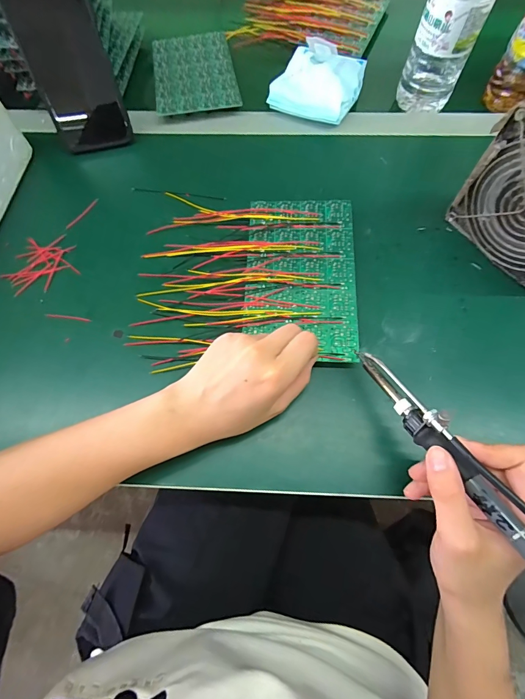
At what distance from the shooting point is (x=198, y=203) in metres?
0.38

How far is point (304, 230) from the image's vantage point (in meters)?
0.35

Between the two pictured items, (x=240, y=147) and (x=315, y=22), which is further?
(x=315, y=22)

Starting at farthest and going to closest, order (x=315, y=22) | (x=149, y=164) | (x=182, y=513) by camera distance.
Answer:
(x=315, y=22) → (x=149, y=164) → (x=182, y=513)

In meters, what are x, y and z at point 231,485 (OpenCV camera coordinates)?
(-0.025, 0.108, 0.276)

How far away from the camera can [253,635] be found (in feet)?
1.04

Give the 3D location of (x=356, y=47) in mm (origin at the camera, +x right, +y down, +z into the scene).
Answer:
(126, -406, 468)

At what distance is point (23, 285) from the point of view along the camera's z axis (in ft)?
1.14

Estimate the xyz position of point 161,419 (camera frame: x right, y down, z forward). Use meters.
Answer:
(-0.072, 0.050, 0.248)

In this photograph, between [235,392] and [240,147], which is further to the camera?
[240,147]

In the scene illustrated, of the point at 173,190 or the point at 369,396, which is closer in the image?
the point at 369,396

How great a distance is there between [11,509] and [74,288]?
20.5 cm

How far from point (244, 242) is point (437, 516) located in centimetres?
27.6

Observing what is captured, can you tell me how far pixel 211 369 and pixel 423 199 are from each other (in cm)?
30.3

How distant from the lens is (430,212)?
37.0 centimetres

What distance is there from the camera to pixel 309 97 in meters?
0.41

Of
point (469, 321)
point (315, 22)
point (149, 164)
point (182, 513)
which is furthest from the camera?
point (315, 22)

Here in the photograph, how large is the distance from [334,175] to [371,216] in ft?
0.22

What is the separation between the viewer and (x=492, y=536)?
0.21 m

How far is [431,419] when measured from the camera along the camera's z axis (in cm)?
22.5

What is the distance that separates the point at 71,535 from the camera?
94.8 centimetres

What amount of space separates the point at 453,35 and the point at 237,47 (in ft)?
0.90

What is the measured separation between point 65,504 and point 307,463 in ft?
0.59
